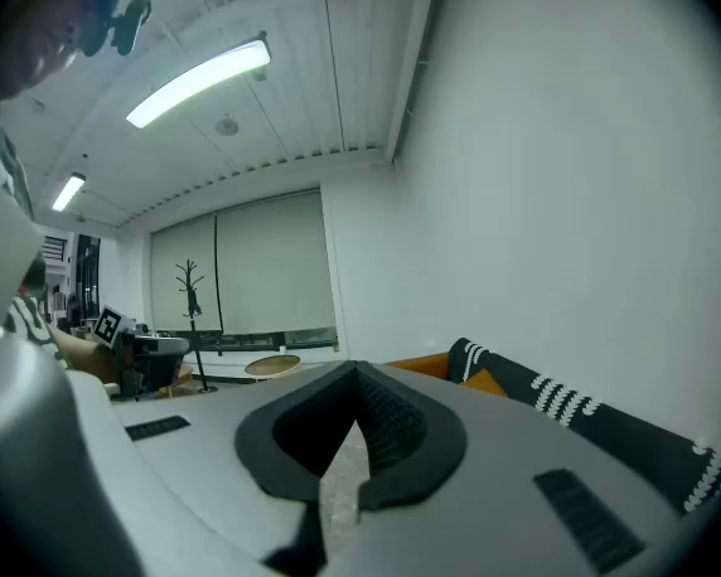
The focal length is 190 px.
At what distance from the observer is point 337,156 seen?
193.3 cm

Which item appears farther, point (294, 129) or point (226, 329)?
point (226, 329)

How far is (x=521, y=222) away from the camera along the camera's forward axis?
64.9 centimetres

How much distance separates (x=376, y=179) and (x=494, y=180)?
1577 mm

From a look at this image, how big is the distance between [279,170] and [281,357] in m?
2.127

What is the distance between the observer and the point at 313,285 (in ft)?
7.067

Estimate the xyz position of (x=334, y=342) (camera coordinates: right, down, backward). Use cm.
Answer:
(-31.1, 65.2, -227.7)

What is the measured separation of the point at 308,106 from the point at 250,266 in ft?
6.055

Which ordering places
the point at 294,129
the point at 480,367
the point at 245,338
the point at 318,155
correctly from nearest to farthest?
1. the point at 480,367
2. the point at 294,129
3. the point at 318,155
4. the point at 245,338

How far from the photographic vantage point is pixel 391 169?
2.030m

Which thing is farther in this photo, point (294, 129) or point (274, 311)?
point (274, 311)

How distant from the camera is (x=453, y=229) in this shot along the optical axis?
47.52 inches

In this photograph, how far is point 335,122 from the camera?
1.488 metres

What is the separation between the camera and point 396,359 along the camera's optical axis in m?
2.050

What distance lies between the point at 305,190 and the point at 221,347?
2340mm

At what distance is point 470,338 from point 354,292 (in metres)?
1.203

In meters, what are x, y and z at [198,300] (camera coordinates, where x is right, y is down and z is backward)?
(-2.145, 0.201, -2.096)

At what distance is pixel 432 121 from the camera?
41.90 inches

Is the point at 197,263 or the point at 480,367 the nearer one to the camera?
the point at 480,367

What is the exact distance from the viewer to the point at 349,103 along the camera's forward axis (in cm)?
127.4

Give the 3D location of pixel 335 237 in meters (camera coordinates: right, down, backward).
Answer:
(-0.268, -0.553, -2.009)

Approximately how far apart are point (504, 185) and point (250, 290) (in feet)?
8.294

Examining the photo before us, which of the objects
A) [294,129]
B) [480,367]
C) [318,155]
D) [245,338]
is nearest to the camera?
[480,367]
